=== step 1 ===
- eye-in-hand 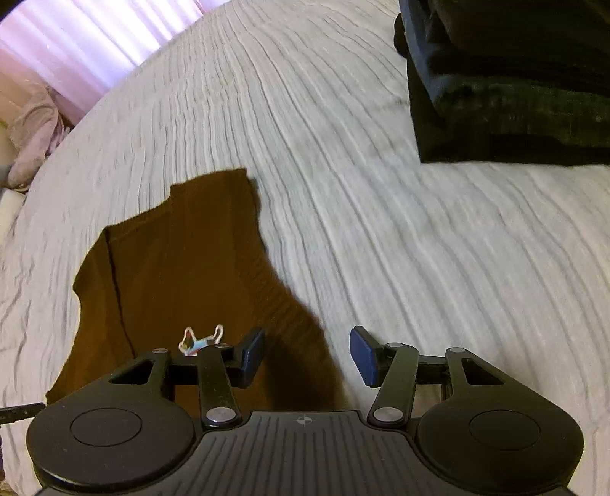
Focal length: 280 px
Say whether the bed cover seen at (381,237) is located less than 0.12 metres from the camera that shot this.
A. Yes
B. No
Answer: B. No
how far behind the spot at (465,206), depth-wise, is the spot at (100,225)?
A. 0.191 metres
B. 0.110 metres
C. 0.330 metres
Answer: A. 0.191 metres
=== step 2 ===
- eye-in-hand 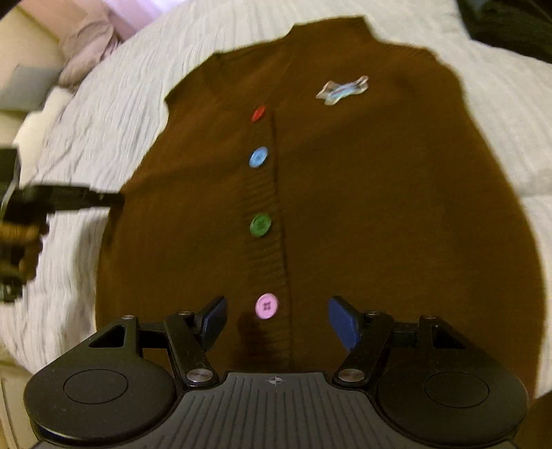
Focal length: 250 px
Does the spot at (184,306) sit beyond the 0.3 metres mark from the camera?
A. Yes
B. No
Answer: B. No
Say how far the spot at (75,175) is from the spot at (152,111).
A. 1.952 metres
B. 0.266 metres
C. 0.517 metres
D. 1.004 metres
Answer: B. 0.266 metres
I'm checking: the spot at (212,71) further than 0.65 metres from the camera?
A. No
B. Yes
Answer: A. No
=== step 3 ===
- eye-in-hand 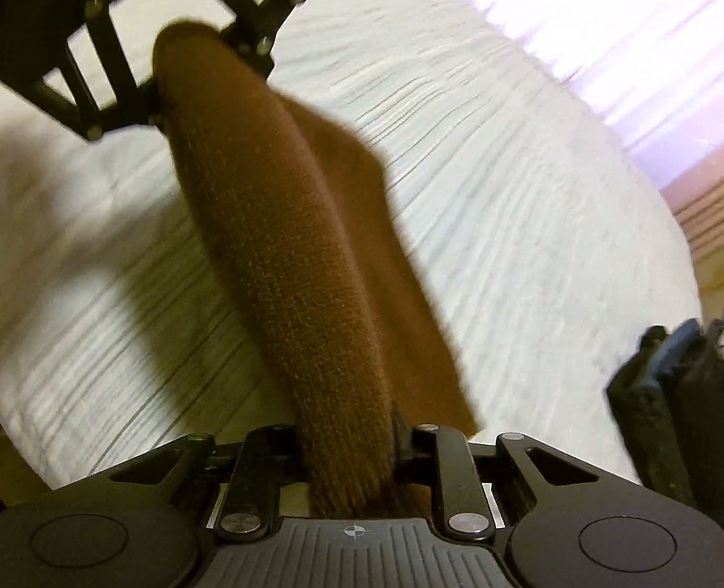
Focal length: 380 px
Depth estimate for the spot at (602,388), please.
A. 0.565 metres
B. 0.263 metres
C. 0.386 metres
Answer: C. 0.386 metres
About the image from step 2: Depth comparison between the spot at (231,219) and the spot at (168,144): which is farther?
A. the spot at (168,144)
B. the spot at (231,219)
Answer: A. the spot at (168,144)
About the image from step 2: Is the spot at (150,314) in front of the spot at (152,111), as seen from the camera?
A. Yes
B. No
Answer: A. Yes
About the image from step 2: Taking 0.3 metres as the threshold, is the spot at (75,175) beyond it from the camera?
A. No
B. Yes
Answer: B. Yes
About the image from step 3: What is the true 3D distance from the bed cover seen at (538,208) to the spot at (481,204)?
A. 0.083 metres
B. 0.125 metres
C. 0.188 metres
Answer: B. 0.125 metres
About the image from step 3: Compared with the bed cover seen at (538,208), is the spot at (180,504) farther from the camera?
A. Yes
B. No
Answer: B. No
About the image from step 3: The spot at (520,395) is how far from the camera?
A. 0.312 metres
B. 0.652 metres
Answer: A. 0.312 metres
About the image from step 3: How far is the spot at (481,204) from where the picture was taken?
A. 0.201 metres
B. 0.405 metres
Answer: B. 0.405 metres
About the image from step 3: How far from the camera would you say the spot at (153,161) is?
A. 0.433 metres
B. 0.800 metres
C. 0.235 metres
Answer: C. 0.235 metres
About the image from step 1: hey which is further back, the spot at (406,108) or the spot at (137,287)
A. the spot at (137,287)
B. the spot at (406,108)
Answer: A. the spot at (137,287)
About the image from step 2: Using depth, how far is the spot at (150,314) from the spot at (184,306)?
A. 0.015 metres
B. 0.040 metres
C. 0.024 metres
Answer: B. 0.040 metres
